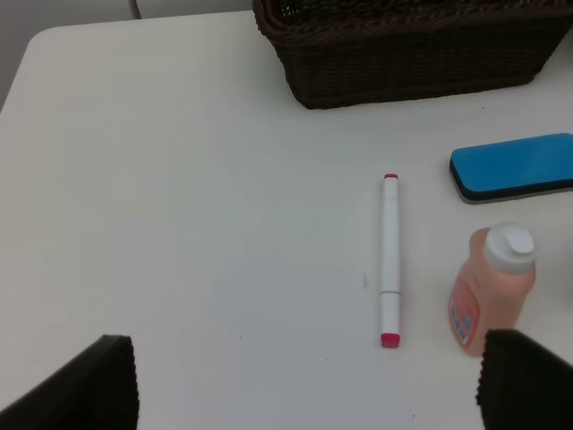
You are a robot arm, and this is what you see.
Image up/down needed from the gripper axis for the dark basket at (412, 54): Up.
the blue eraser lateral offset from jaws: 185 mm to the right.
fingers to the pink bottle forward along the approach axis: 164 mm.
forward gap from the gripper tips along the approach axis to the dark basket: 388 mm.
lateral correction for the marker: 74 mm to the right.
the pink bottle left/right of gripper: Right.
the dark basket left-right relation to gripper: Right.
